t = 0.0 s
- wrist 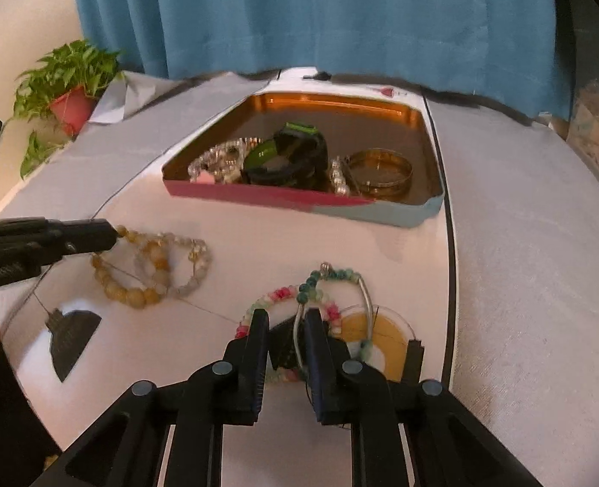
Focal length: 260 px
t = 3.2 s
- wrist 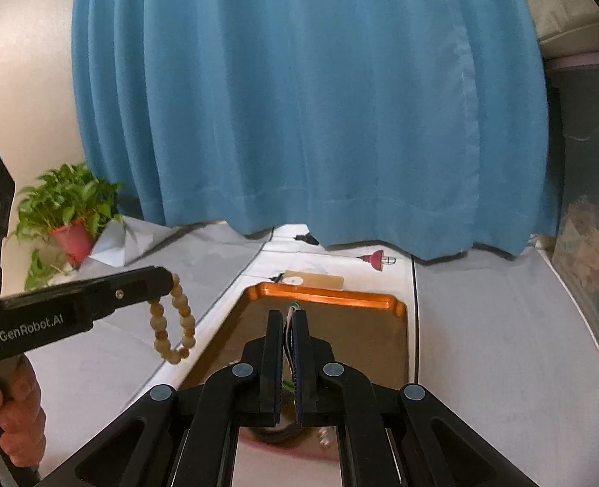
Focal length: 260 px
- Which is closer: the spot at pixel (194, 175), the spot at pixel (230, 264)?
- The spot at pixel (230, 264)
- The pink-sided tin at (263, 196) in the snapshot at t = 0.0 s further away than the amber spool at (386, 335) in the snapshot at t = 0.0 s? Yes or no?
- Yes
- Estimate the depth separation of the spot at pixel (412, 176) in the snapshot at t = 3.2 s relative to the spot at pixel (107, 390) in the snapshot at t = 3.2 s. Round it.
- 16 cm
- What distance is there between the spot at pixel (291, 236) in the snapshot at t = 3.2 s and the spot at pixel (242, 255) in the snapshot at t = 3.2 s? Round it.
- 13 cm
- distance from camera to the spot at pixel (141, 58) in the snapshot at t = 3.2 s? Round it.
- 48 cm
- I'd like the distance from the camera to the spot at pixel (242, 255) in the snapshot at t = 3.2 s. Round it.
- 56 cm
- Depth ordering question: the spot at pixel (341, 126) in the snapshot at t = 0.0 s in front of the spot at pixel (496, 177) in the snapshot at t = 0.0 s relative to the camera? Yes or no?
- No
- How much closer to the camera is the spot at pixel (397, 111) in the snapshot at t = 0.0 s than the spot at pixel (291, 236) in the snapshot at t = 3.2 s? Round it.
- 30 cm
